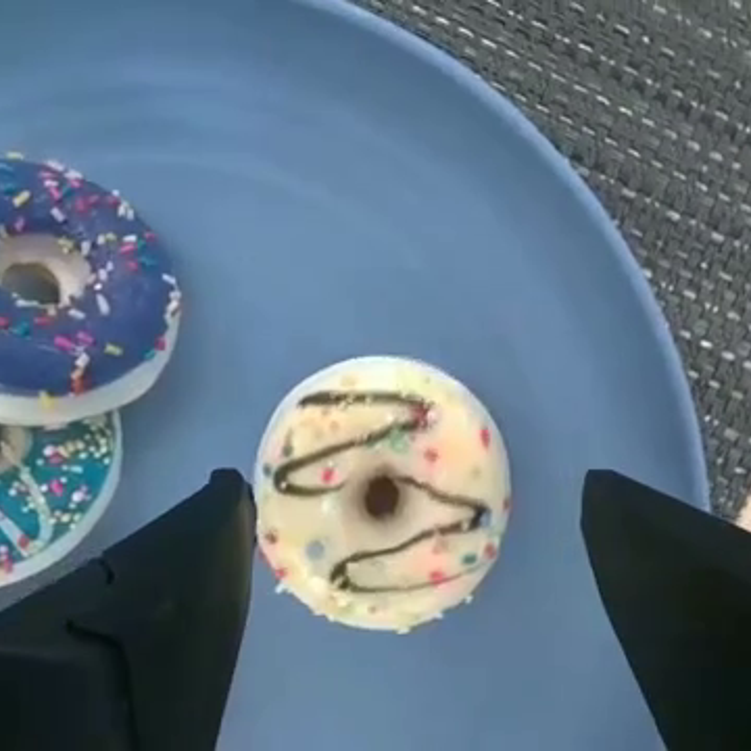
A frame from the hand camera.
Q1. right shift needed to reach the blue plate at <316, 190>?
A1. no

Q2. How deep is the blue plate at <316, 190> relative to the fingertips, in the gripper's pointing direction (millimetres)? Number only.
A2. 37

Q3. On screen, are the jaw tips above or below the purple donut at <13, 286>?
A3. below

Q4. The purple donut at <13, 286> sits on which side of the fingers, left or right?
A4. left

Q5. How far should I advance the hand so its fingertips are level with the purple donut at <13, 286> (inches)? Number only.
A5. 0.8

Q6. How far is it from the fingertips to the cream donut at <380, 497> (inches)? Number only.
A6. 0.3

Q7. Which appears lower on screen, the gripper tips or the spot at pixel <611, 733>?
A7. the spot at pixel <611, 733>

